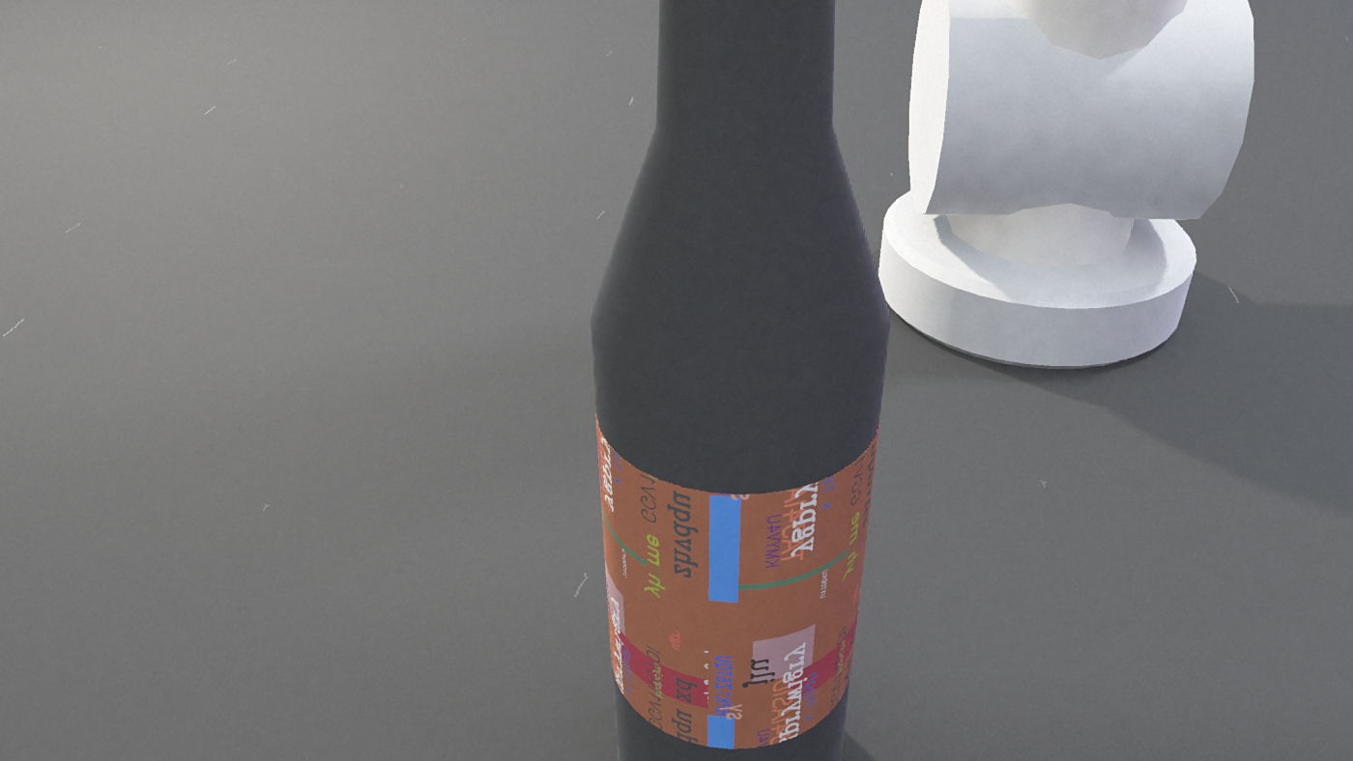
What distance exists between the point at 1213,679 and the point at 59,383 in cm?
43.7

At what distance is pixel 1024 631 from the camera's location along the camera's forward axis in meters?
0.333

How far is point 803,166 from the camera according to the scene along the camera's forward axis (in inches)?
7.45

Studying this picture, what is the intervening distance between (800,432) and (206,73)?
2.341ft

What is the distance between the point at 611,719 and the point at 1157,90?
295mm

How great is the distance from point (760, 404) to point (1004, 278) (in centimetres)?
27.7

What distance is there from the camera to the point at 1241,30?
40.0cm

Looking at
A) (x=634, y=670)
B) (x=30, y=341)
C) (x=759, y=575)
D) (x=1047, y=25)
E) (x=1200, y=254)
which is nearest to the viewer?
(x=759, y=575)

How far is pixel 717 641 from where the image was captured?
0.761ft

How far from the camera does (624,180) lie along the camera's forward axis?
617 mm

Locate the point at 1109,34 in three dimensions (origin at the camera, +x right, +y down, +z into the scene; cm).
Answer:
(15.6, -12.5, 39.7)

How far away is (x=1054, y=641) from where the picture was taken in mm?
329

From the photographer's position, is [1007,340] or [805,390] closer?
[805,390]

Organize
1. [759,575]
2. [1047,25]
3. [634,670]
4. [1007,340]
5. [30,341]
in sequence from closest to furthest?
[759,575], [634,670], [1047,25], [1007,340], [30,341]

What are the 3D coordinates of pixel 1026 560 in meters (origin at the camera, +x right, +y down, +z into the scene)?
(0.114, 0.059, 0.359)

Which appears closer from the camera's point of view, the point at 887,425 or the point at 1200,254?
the point at 887,425

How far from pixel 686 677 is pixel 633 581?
0.025 metres

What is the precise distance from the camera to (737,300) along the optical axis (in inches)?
7.57

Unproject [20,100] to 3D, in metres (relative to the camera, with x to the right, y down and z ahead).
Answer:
(-0.439, -0.187, 0.736)

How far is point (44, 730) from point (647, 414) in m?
0.217

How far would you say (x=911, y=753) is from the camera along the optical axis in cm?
29.7

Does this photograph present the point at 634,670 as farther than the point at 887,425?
No

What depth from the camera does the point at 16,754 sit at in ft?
0.983
